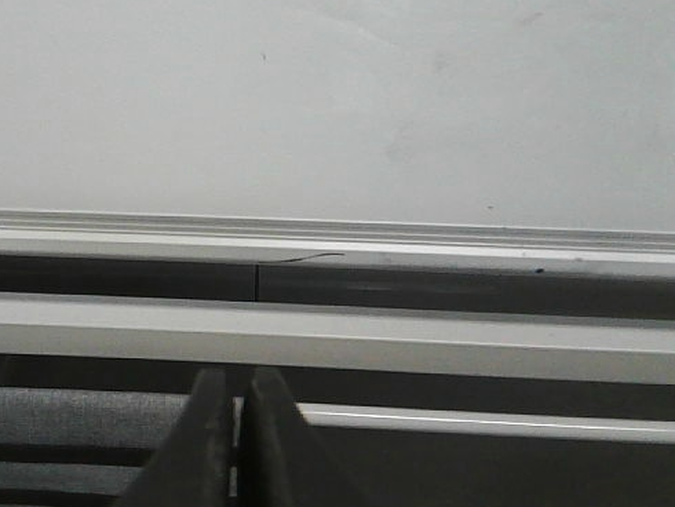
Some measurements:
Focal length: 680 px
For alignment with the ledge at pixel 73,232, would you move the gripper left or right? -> left
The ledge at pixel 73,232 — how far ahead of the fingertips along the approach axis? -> around 14.9 cm
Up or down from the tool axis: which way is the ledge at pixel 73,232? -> down
